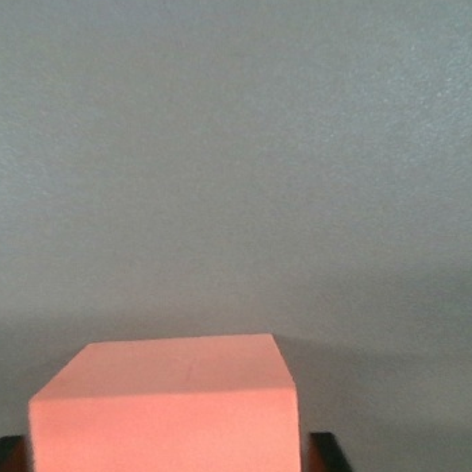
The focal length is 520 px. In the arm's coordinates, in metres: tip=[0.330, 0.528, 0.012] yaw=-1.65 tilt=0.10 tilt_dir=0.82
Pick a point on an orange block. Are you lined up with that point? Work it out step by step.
Orange block: pixel (161, 441)
Spot straight below the gripper: (169, 444)
Offset right in the image: about 0.005 m
Offset up in the image: about 0.021 m
Image right, in the arm's axes = (cos(yaw), sin(yaw)) = (cos(-1.65), sin(-1.65)) = (-0.079, -0.997)
Image up, in the arm's axes = (-sin(yaw), cos(yaw)) = (0.997, -0.079)
Move = offset right * image right + offset up * image up = 0.005 * (-0.079, -0.997) + 0.021 * (0.997, -0.079) = (0.021, -0.007) m
Target = tip + move = (0.330, 0.528) + (0.021, -0.007) = (0.351, 0.521) m
Length of the move = sqrt(0.021^2 + (-0.007)^2) = 0.022 m
Lined up (within 0.02 m)? 0.022 >= 0.02, so no
